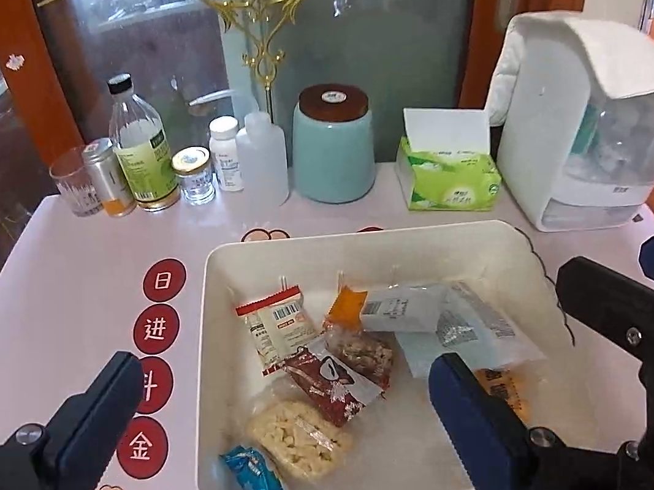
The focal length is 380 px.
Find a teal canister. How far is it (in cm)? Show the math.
Pixel: (333, 160)
Endpoints: (292, 143), (372, 143)
Size in the image = 372 - 292 = 80 px
Actual size ≈ 10.1 cm
Depth = focal length × actual size / size in the image = 380 × 10.1 / 80 = 48.0 cm
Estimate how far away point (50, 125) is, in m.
0.48
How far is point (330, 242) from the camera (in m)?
0.35
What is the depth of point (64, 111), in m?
0.47
